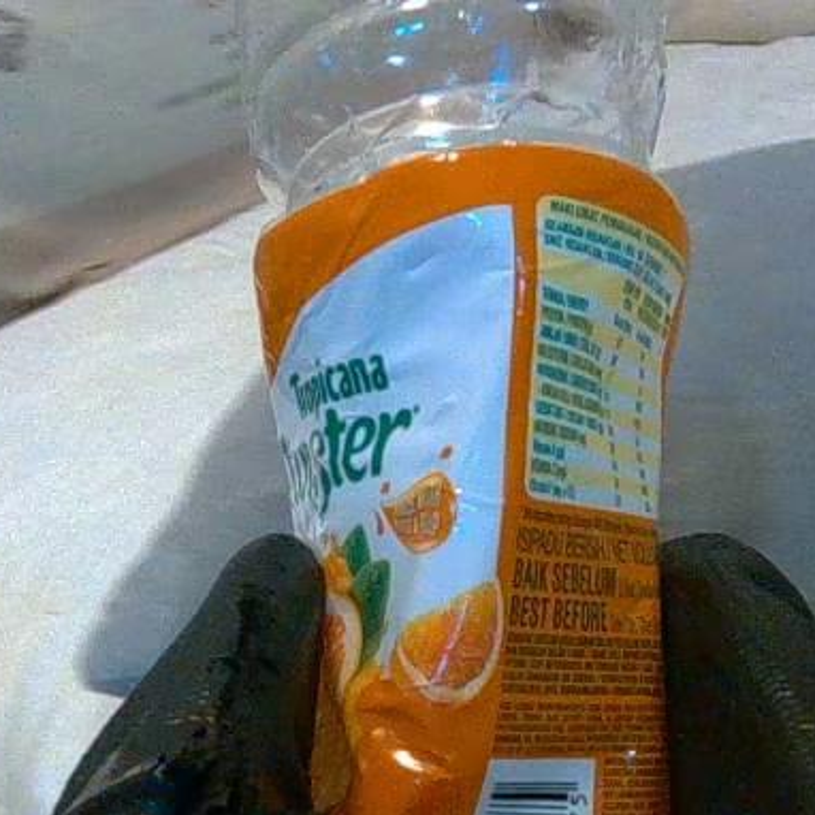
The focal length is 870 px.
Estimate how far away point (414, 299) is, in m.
0.09
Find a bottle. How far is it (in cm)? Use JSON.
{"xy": [472, 265], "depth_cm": 8.5}
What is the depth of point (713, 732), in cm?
7.7
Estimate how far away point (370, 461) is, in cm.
8.8
